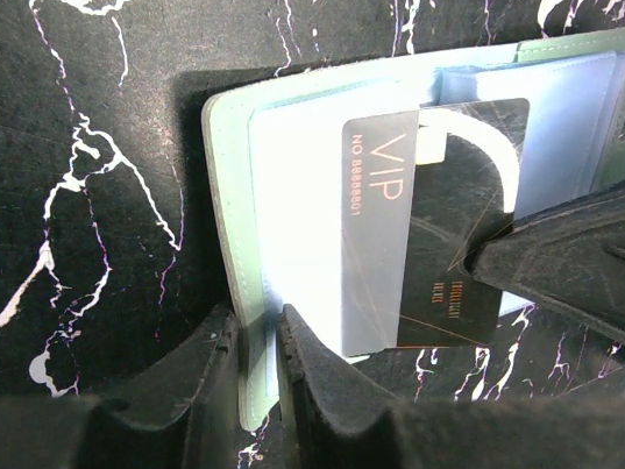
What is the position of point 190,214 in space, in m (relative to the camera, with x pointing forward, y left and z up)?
(0.128, 0.032, 0.005)

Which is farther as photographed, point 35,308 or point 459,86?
point 459,86

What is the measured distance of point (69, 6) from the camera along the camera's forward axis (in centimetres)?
9.5

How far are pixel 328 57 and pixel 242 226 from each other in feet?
0.159

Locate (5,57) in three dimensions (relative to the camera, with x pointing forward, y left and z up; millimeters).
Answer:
(93, 60, 34)

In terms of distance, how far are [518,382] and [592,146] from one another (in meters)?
0.134

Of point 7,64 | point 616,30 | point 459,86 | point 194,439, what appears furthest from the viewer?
point 616,30

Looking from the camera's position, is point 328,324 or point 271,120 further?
point 328,324

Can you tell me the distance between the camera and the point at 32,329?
117 mm

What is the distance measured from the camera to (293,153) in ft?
0.433

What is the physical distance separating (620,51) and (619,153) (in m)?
0.037

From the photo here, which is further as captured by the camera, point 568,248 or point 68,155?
point 568,248

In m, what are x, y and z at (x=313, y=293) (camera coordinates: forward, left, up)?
(0.155, 0.000, -0.018)

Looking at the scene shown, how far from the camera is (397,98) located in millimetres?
141

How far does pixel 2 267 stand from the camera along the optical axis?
0.353ft

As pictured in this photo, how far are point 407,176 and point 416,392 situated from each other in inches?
4.45

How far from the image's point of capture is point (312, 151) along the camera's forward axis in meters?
0.135

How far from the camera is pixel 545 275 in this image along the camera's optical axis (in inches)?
6.21

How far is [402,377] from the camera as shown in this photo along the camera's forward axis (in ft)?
0.689

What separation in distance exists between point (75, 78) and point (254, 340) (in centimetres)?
8.7

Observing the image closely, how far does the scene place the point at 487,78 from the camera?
0.480 feet

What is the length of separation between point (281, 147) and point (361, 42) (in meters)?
0.035

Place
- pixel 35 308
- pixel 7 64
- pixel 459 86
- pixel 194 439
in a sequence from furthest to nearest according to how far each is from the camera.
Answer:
pixel 459 86 → pixel 35 308 → pixel 7 64 → pixel 194 439
